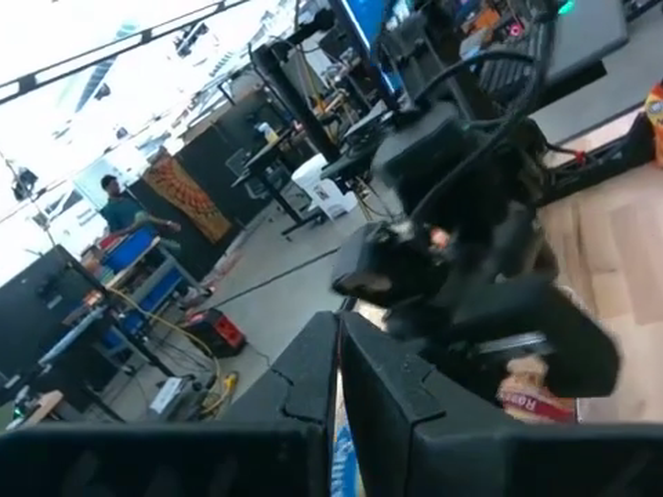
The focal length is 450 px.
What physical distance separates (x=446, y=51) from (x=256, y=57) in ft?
3.037

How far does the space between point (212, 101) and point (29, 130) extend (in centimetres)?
194.0

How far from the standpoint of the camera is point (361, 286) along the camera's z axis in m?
0.259

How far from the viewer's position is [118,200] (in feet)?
15.553

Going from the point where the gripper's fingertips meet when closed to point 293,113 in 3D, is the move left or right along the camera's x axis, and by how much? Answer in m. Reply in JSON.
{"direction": "left", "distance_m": 0.117}

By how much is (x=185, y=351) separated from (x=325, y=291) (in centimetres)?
142.4

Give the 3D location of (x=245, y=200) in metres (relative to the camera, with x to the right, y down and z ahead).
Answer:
(-1.122, -0.614, 5.732)

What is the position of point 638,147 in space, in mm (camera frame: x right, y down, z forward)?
(412, -137, 632)

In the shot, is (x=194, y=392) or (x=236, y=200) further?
(x=236, y=200)

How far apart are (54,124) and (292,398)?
210.76 inches

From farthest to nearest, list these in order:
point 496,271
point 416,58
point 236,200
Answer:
1. point 236,200
2. point 416,58
3. point 496,271

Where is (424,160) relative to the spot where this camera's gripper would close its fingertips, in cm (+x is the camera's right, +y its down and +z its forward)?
(5.3, -7.2, 16.2)

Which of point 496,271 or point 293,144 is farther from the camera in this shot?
point 293,144

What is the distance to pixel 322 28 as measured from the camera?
1.267m

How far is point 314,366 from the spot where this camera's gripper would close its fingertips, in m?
0.035

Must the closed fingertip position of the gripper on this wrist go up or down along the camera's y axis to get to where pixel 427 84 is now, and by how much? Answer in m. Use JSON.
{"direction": "up", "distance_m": 0.159}

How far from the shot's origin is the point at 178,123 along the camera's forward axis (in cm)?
514.6

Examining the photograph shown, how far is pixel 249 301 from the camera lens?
14.165 ft

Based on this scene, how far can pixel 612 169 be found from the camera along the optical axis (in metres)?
0.662

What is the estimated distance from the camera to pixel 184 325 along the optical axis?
3.561 meters

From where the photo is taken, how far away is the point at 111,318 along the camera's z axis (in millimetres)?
3275

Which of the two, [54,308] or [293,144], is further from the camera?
[293,144]

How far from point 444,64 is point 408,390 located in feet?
1.340

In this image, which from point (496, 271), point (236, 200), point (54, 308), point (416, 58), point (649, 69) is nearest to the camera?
point (496, 271)

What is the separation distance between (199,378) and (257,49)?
2889 millimetres

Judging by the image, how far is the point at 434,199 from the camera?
0.907 feet

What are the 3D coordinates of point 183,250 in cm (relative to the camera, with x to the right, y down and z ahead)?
(-182.9, 2.7, 538.0)
